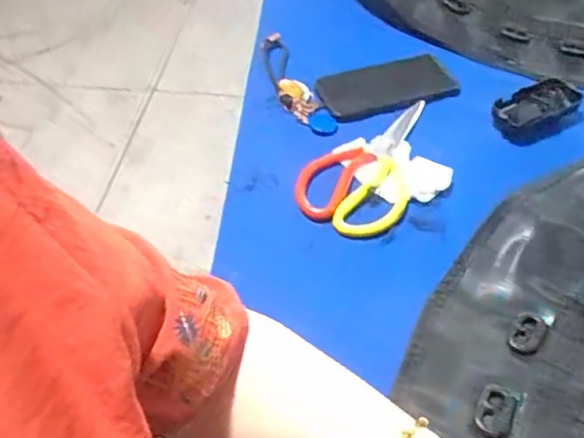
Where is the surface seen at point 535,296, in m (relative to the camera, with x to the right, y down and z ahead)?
(0.213, 0.068, 0.497)

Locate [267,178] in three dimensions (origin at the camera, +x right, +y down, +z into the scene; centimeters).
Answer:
(-2.5, -4.2, 60.8)

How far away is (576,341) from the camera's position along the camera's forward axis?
0.467 metres

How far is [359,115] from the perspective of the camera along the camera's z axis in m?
0.676

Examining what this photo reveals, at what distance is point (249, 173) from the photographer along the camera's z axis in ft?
2.022

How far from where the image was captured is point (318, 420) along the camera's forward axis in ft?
1.240

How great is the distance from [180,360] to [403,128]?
424 millimetres

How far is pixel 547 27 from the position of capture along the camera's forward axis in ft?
2.575

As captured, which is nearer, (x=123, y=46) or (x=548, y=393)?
(x=548, y=393)

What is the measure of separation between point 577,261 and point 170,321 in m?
0.370

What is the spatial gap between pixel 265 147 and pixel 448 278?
9.71 inches

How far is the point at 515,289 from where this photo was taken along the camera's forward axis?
0.504 meters

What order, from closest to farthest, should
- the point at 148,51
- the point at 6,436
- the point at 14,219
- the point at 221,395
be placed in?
1. the point at 6,436
2. the point at 14,219
3. the point at 221,395
4. the point at 148,51

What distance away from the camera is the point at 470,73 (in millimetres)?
718

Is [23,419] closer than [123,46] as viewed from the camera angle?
Yes

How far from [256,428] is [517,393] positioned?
8.12 inches

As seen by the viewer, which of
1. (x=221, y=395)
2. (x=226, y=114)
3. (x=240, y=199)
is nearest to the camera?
(x=221, y=395)

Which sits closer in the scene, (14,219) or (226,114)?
(14,219)

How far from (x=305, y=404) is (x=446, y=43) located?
56.4cm

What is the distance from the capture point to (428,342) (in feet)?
1.587

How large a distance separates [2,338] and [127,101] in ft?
5.935

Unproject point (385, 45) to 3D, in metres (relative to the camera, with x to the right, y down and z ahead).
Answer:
(0.130, -0.241, 0.807)

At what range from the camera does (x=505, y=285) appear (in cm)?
50.9
